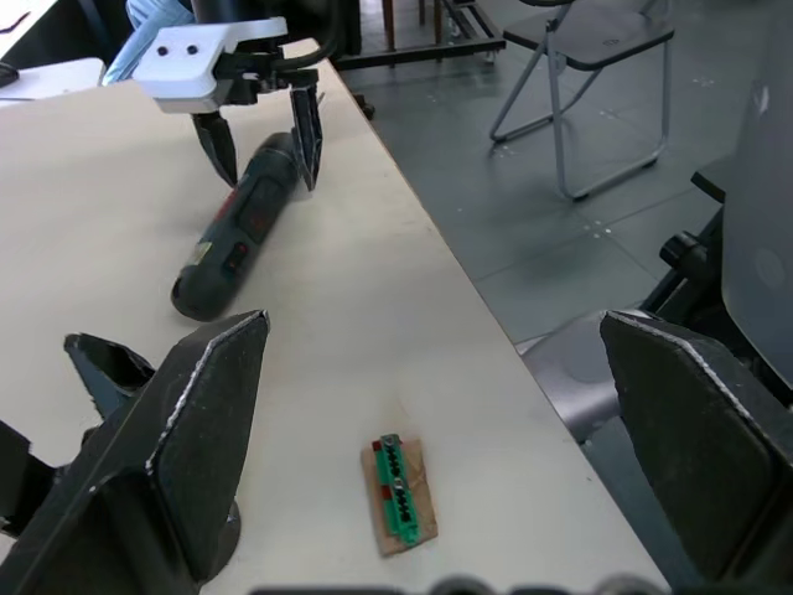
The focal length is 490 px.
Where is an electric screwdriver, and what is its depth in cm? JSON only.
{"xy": [207, 284], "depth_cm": 29.6}
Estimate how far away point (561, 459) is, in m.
0.231
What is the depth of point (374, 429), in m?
0.252
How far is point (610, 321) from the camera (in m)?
0.097
